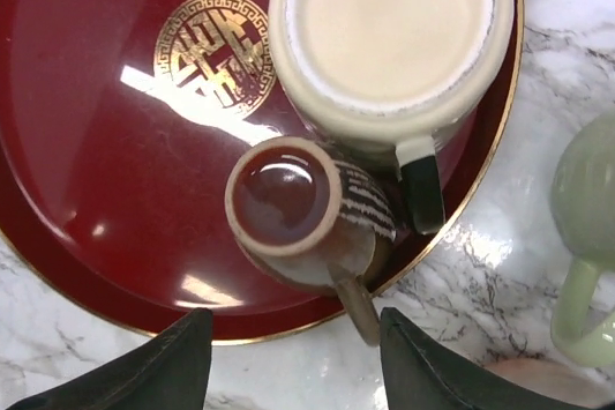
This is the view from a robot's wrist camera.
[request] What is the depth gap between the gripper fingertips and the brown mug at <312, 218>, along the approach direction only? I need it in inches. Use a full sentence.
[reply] The forward offset of the brown mug at <312, 218> from the gripper's fingertips along the tool axis is 1.0 inches.
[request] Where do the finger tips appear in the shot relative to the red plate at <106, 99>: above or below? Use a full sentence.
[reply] The finger tips appear below the red plate at <106, 99> in the shot.
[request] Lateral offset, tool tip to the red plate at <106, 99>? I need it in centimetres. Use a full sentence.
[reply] Measured left/right from the fingertips, the red plate at <106, 99> sits 11.0 centimetres left.
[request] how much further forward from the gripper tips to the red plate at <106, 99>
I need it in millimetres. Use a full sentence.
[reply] Along the tool axis, the red plate at <106, 99> sits beyond the tool tip by 153 millimetres.
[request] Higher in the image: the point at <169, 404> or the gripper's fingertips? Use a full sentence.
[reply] In the image, the gripper's fingertips appear higher than the point at <169, 404>.
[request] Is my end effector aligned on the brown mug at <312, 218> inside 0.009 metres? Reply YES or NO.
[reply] NO
